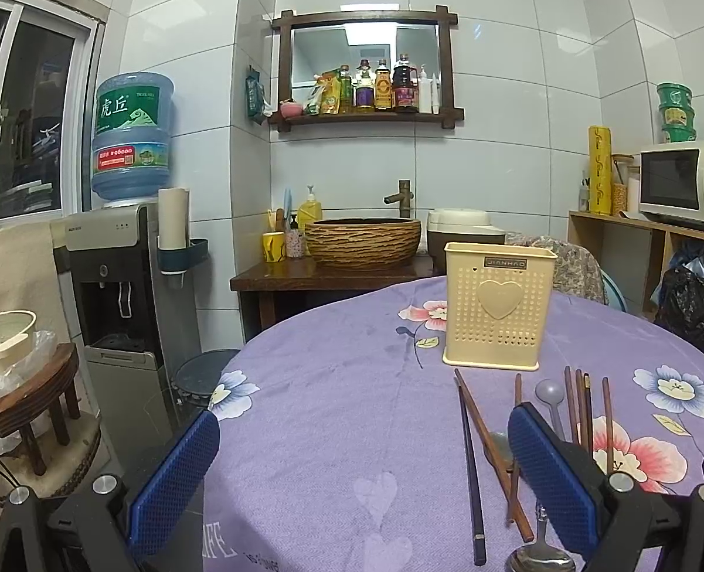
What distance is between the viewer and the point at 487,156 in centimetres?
134.0

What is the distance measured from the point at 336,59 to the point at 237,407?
1.436m

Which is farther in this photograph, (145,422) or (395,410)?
(145,422)

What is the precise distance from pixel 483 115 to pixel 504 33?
440mm

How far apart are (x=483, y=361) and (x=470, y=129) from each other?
3.895 feet

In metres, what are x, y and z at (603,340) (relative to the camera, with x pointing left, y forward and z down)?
(-0.419, 0.490, 0.086)

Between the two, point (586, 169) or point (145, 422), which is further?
point (586, 169)

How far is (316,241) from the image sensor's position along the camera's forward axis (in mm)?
1094

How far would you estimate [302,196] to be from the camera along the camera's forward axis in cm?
143.7

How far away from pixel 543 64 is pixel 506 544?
171.4 cm

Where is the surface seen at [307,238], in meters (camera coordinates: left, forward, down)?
(0.142, 1.136, -0.152)

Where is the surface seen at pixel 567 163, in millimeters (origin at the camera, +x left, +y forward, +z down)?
(-932, 1304, -548)

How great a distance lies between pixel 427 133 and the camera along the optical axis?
1340mm

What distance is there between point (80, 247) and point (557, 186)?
5.826 ft

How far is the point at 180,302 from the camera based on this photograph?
1033 mm

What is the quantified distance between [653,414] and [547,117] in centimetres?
140.6

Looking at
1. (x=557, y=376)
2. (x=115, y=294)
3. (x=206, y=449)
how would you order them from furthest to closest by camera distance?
1. (x=115, y=294)
2. (x=557, y=376)
3. (x=206, y=449)

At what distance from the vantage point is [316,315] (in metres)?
0.672

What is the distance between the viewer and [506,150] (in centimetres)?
132.5

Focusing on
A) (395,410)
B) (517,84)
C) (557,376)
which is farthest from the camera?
(517,84)

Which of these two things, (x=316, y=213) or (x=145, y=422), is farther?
(x=316, y=213)

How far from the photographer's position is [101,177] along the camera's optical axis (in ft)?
2.701

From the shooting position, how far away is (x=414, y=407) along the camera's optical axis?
1.199ft
